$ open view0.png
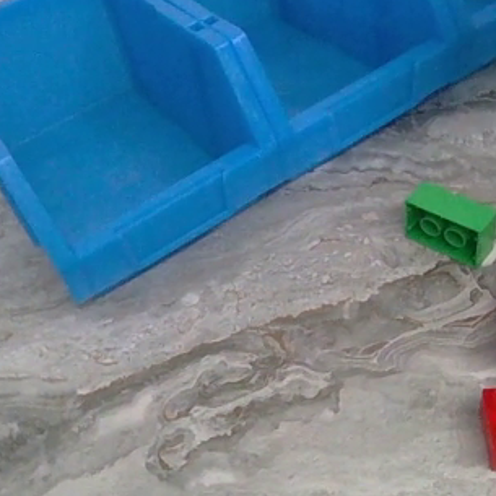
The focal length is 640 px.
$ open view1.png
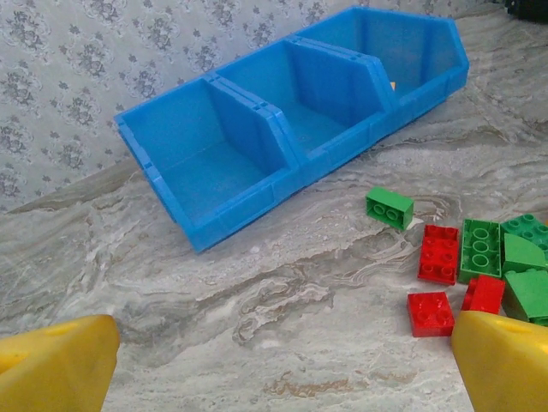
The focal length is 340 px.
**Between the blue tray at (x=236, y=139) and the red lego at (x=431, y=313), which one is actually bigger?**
the blue tray

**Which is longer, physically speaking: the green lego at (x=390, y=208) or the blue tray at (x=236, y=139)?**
the blue tray

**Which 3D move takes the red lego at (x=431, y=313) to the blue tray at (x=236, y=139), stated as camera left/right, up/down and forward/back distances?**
left by 0.193 meters; up by 0.194 meters; forward by 0.243 meters

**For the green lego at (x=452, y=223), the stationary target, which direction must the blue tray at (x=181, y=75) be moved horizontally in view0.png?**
right

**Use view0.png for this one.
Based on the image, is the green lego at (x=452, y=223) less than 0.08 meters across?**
yes

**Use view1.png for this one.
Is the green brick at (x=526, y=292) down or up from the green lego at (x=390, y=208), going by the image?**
down

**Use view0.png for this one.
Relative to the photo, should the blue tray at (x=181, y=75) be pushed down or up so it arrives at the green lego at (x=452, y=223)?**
down

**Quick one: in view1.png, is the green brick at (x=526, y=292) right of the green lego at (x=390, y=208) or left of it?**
right

